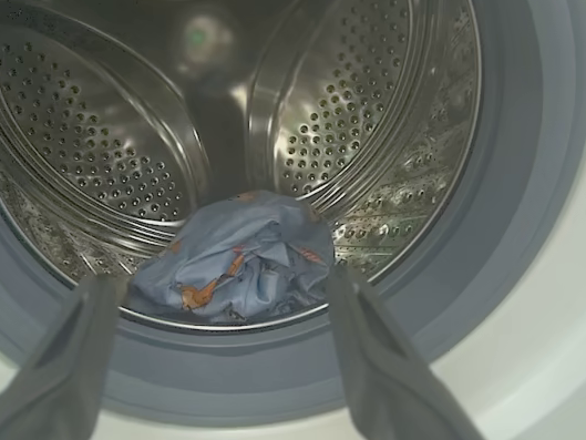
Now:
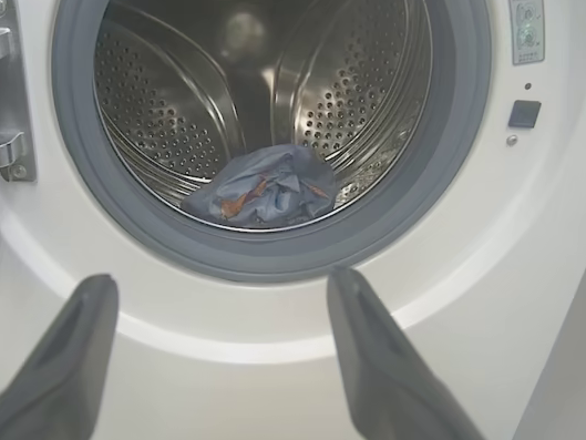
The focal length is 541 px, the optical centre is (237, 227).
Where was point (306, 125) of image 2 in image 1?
[287, 152]
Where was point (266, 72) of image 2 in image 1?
[237, 91]
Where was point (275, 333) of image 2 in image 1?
out of view
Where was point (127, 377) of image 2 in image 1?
out of view
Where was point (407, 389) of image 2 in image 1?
on the gripper
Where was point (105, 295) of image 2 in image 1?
on the gripper
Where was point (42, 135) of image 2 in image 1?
out of view
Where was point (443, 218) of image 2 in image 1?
[503, 327]
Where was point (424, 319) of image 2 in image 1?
out of view
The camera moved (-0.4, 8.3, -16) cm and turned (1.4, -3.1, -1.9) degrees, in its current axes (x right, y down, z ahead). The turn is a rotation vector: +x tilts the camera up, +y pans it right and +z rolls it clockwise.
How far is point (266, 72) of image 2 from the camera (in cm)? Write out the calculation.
Match in image 1: (237, 91)
Lens distortion: small
Without the rotation = (237, 91) rotated by (-1.4, 3.1, 1.9) degrees = (270, 105)
Shift in y = 105 − 72 = 33 px
Pixels from centre = 105 − 227 = -122 px
Depth = (focal length × move down − pixels from centre × move ahead) / shift = (541 × 8.3 − (-122) × (-16)) / 33 = (4490.3 − 1952) / 33 = 2538.3 / 33 = 76.9 cm
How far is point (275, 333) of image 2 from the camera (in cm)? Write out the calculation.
Match in image 1: out of view, so can't triangulate
Depth ≈ 51.7 cm
